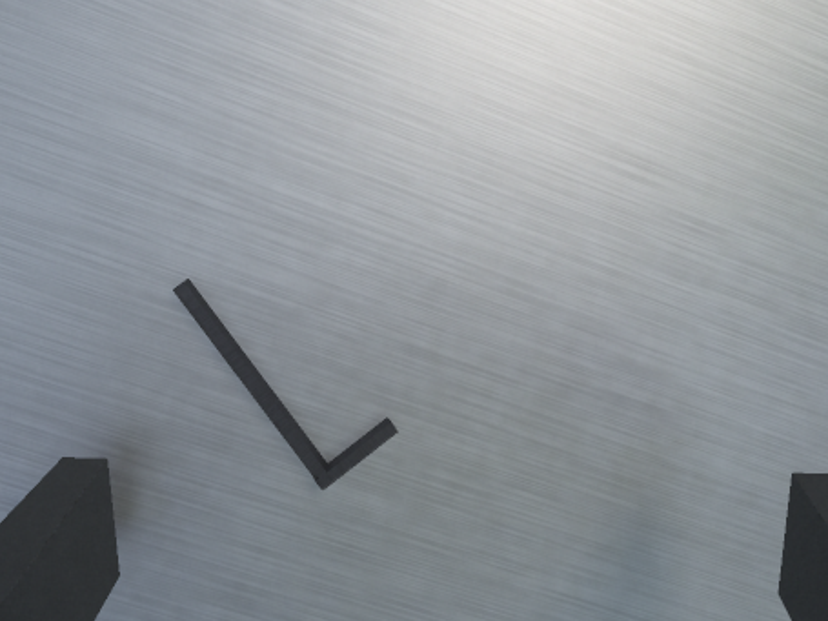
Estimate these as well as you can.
hand lateral shift for the hex key at 273,405 ... 2.8 cm left
the surface at 521,379 lateral offset from jaws ... 1.3 cm right
the surface at 630,569 left or right of hand ... right
the hex key at 273,405 along-axis offset from fingertips ... 1.6 cm
